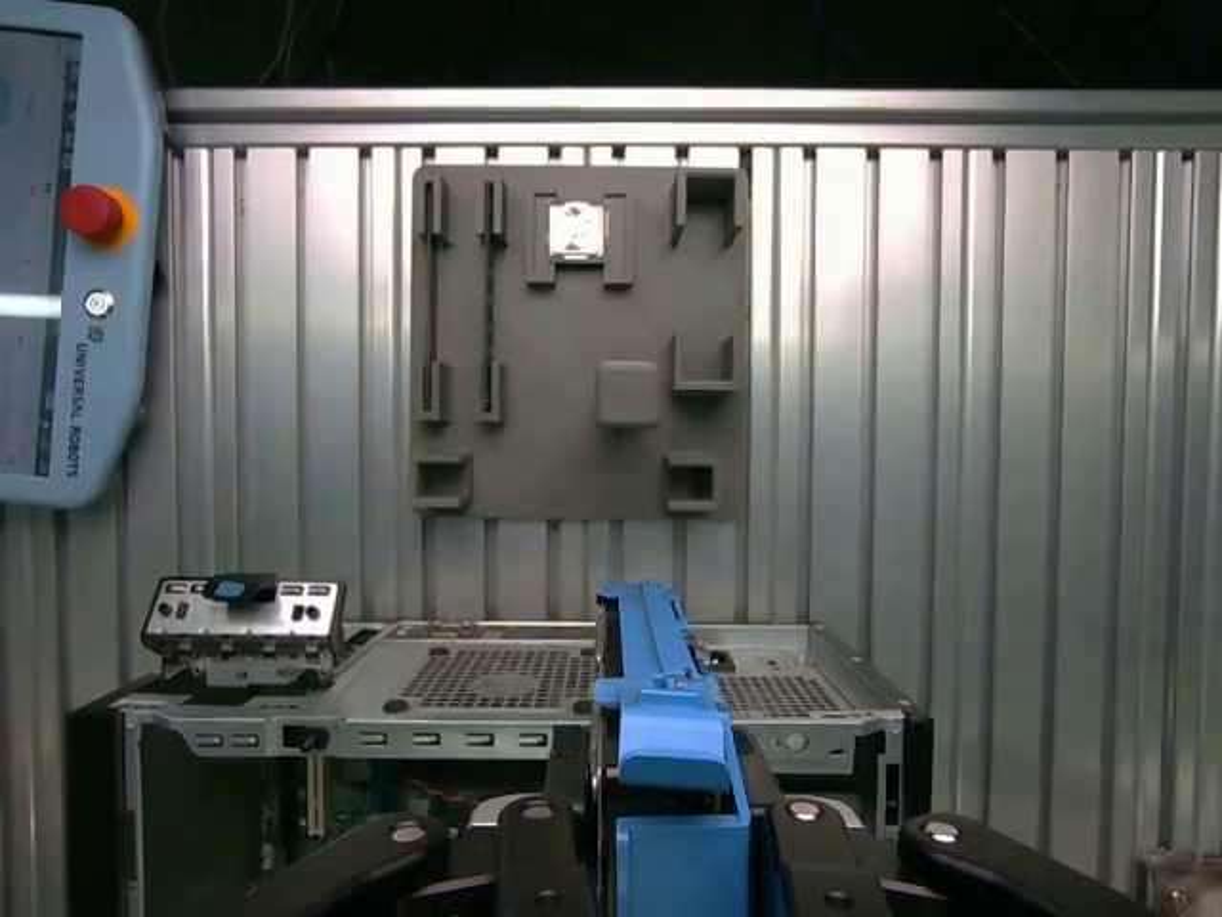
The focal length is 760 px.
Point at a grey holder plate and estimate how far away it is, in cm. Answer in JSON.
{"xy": [583, 344], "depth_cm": 46.7}
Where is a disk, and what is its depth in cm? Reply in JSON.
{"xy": [659, 698], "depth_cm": 13.8}
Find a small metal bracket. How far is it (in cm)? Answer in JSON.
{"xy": [241, 619], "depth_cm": 34.8}
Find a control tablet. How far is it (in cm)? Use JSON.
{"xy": [58, 251], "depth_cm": 44.1}
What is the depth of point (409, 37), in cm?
128.8
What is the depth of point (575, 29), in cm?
128.3
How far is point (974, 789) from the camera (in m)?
0.485
